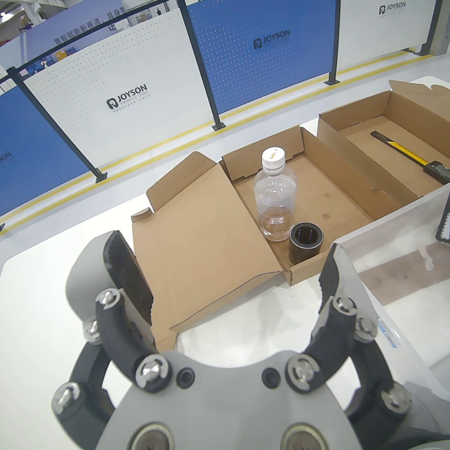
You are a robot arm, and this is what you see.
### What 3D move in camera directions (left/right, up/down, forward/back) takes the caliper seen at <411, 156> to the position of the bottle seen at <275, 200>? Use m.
left by 0.339, then down by 0.123, then back by 0.122

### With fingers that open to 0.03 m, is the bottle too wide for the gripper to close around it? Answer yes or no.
yes

